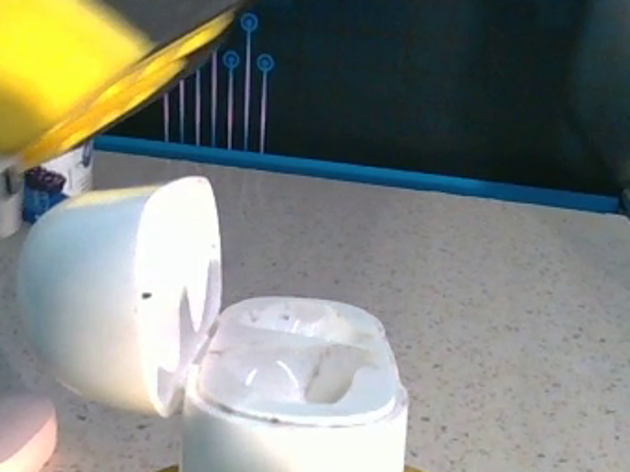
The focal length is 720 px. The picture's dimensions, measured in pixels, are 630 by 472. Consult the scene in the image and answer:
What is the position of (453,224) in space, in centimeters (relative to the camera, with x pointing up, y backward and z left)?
(0.9, -60.9, -11.4)

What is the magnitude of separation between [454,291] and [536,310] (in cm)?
5.4

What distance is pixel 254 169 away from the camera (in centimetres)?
76.7

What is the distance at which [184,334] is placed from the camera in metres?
0.07

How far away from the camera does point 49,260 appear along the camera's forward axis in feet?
0.20

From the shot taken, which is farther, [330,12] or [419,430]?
[330,12]

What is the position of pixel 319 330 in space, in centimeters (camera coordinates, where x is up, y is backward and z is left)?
(-1.0, -7.3, 0.0)

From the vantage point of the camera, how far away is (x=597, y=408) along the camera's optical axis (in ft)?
1.28

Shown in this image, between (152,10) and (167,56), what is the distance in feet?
0.06

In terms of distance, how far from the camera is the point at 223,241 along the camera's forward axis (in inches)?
21.70

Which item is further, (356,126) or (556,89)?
(356,126)

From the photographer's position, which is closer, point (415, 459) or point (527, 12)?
point (415, 459)

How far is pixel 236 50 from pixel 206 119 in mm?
82

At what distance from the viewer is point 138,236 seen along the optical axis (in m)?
0.06

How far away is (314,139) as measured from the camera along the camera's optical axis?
2.508ft

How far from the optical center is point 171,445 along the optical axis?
340 millimetres

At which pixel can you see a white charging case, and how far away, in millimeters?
[293, 448], 56 millimeters

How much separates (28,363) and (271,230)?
23.7 centimetres
